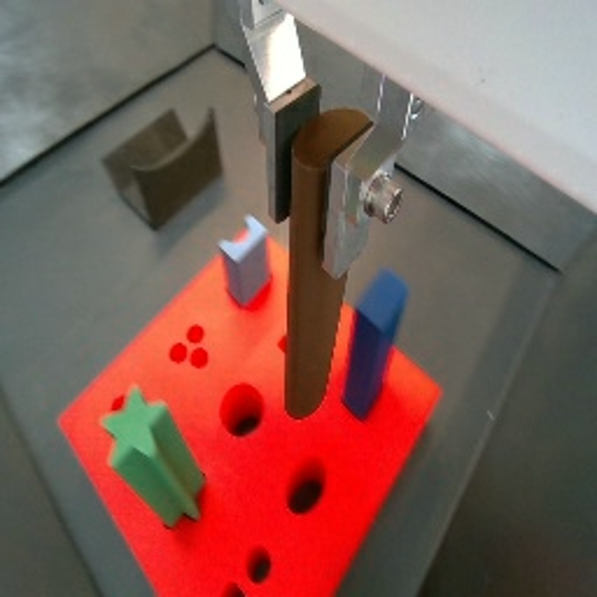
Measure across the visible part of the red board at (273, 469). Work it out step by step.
Physical size ≈ 23.2 cm
Edge pixels: (130, 344), (359, 543)
Size in pixels = √((359 − 130)² + (543 − 344)²) = 303 px
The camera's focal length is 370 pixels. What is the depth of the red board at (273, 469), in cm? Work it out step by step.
Depth = focal length × physical size / size in pixels = 370 × 23.2 / 303 = 28.3 cm
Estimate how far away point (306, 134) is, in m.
0.13
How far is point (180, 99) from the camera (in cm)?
61.0
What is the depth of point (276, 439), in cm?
29.2
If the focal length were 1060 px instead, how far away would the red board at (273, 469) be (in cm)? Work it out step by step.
Depth = focal length × physical size / size in pixels = 1060 × 23.2 / 303 = 81.2 cm
